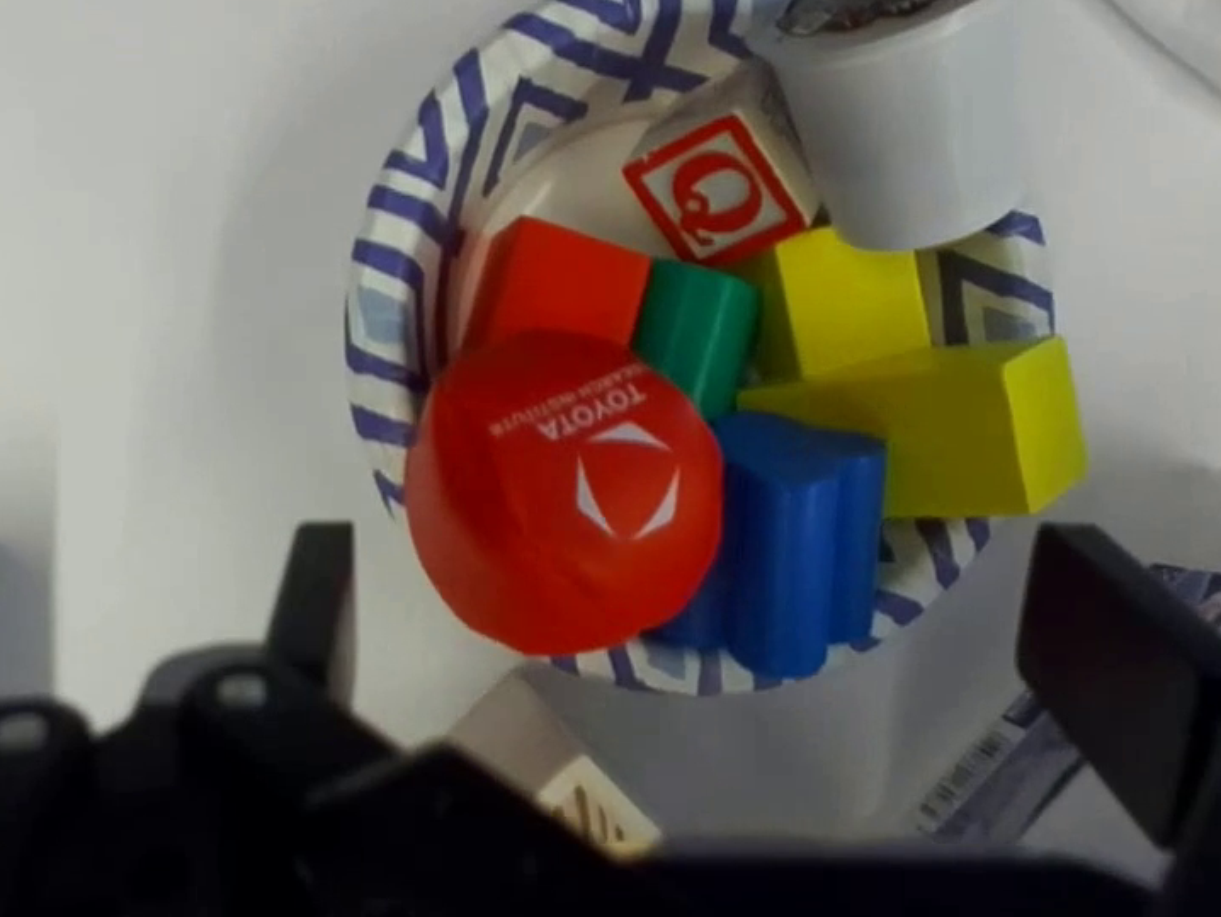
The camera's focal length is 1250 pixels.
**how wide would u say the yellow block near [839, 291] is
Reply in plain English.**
I'd say 3.3 centimeters.

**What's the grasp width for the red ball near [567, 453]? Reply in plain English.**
I'd put it at 5.7 centimeters.

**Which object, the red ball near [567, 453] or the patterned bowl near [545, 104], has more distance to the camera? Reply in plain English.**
The patterned bowl is deeper.

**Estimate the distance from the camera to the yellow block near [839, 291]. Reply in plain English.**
The yellow block near [839, 291] sits about 26.4 centimeters away.

